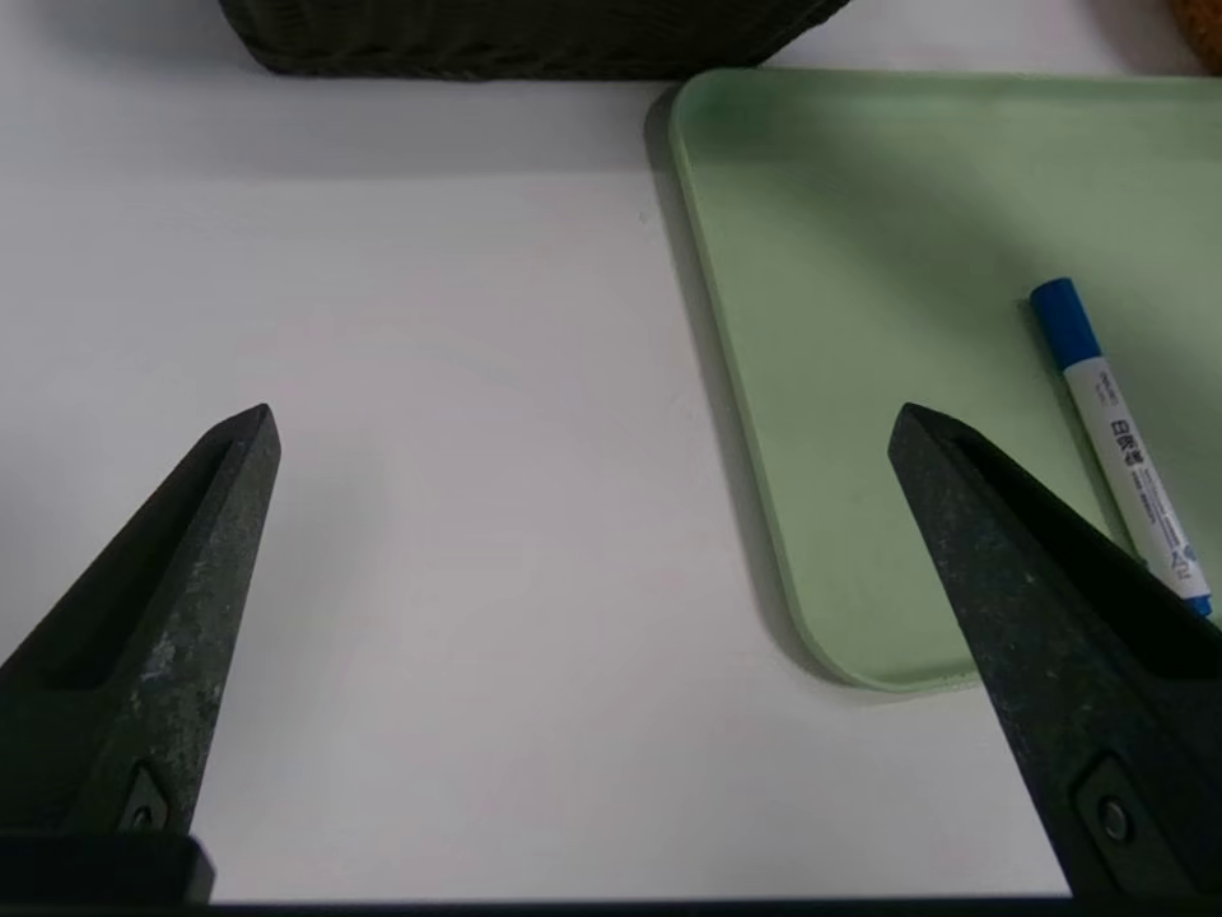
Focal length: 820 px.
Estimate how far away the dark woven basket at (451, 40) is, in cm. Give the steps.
Actual size ~ 22.4 cm
Edge pixels: (242, 39), (792, 39)
Size in pixels = 792 - 242 = 550 px
Depth = focal length * actual size / size in pixels = 820 * 22.4 / 550 = 33.4 cm
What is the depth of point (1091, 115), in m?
0.408
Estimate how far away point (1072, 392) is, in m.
0.337
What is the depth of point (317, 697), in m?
0.258
